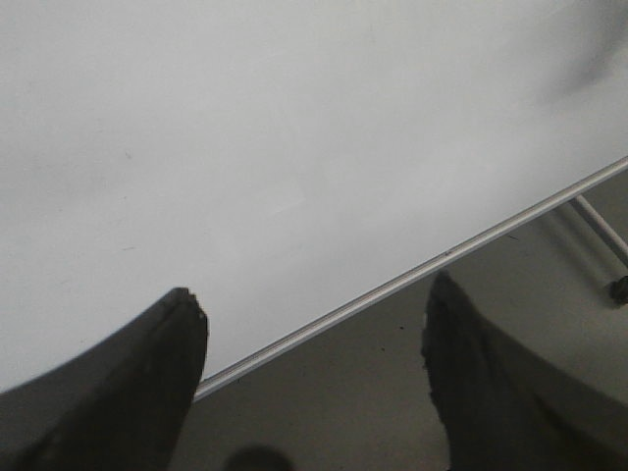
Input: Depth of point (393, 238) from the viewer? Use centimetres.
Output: 45.3 centimetres
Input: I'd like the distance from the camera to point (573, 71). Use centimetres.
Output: 44.8 centimetres
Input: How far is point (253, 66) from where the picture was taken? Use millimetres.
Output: 327 millimetres
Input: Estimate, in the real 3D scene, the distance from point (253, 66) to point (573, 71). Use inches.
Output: 12.1 inches
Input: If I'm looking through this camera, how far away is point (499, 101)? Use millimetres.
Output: 428 millimetres
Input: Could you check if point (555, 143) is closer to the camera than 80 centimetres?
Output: Yep
